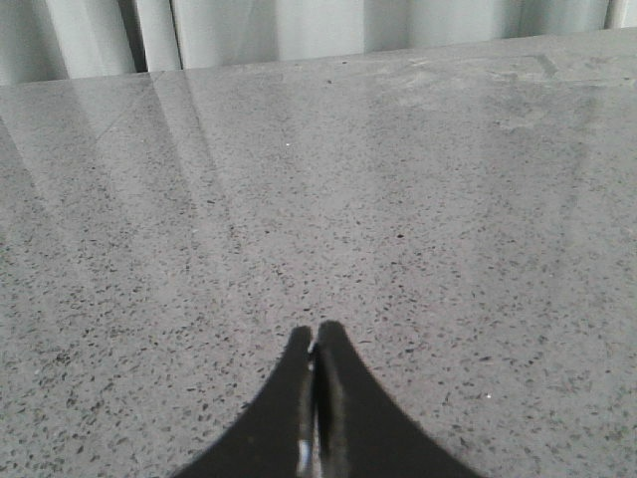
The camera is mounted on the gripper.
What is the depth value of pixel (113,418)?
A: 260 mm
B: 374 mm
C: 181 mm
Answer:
C
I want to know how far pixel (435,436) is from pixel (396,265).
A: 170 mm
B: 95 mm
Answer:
B
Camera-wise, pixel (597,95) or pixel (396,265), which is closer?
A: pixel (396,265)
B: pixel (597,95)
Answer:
A
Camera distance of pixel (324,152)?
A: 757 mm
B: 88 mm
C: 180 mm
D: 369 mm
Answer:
D
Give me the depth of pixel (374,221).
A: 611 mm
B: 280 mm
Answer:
B
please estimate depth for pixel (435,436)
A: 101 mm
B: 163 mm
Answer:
B
